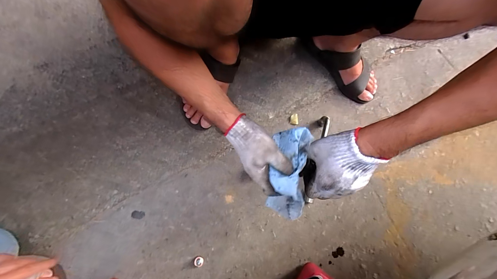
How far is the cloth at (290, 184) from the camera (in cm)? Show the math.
Opposite edges: (296, 127), (284, 217)
Physical span ≈ 16.6 cm
Span in the image = √((296 − 284)² + (217 − 127)²) = 91 px
Focal length ≈ 230 px
Distance from the camera = focal length × physical span / span in the image = 230 × 16.6 / 91 = 42.0 cm
